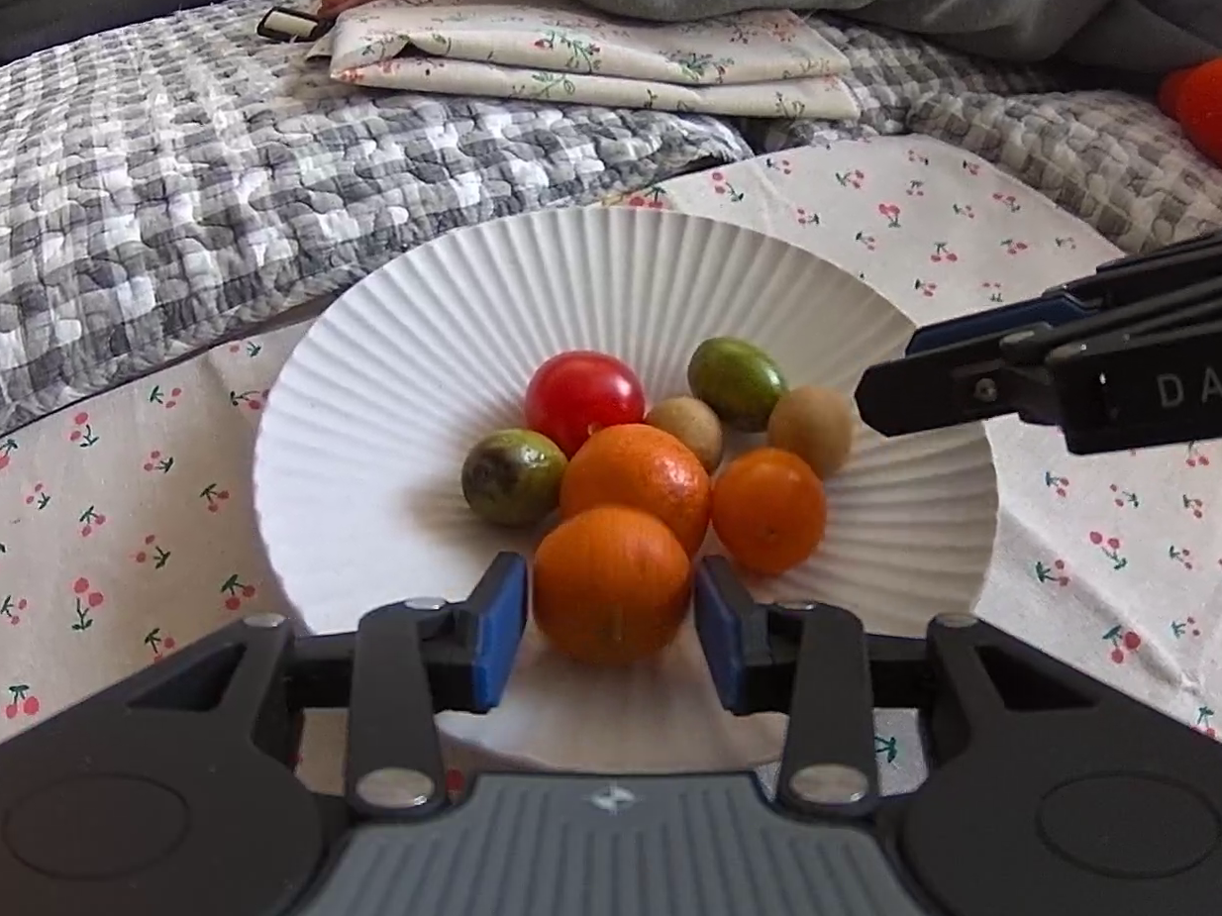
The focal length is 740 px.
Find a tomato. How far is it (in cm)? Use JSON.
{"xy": [579, 395], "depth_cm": 22.2}
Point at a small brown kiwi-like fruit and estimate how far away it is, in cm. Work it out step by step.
Position in the image: (810, 422)
Opposite edges: (779, 402), (851, 448)
Size in the image = √((851 − 779)² + (448 − 402)²) = 85 px
True size ≈ 2.6 cm
Distance = focal length × true size ÷ size in the image = 740 × 2.6 ÷ 85 = 22.6 cm
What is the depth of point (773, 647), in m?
0.10
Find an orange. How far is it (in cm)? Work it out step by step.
Position in the image: (612, 573)
Opposite edges: (611, 506), (611, 664)
Size in the image = 664 − 506 = 158 px
True size ≈ 3.3 cm
Distance = focal length × true size ÷ size in the image = 740 × 3.3 ÷ 158 = 15.5 cm
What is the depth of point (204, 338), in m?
0.27
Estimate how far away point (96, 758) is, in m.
0.05
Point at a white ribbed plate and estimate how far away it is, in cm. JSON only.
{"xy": [425, 355], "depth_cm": 24.2}
